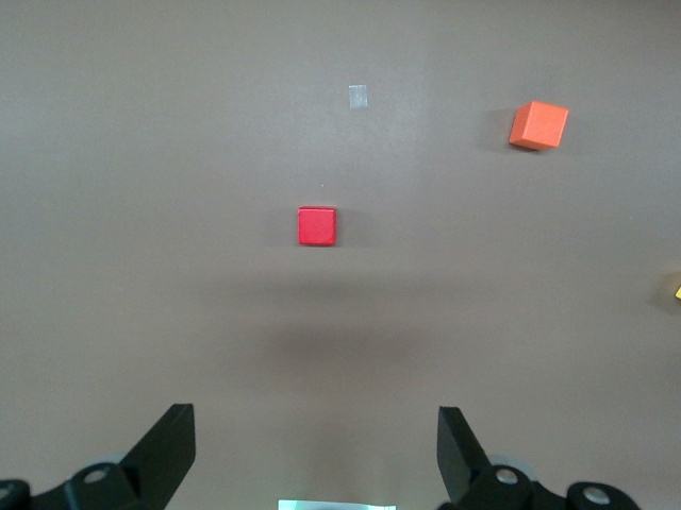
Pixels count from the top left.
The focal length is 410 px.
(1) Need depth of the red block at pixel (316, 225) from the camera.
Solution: around 55.2 cm
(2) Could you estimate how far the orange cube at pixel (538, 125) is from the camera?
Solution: around 53.2 cm
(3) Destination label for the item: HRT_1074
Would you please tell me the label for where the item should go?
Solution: HRT_1074
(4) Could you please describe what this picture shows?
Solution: A black two-fingered gripper is open above a plain grey surface with a red block, an orange block, a small pale patch, and a bit of something yellow at the right edge.
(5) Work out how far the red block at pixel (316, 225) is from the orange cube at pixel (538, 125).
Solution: around 31.7 cm
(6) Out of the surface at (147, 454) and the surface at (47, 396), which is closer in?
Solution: the surface at (147, 454)
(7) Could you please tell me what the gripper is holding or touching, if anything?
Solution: Nothing that can be seen
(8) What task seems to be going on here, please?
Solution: The open gripper may be about to pick up a block, though no task is clearly under way.
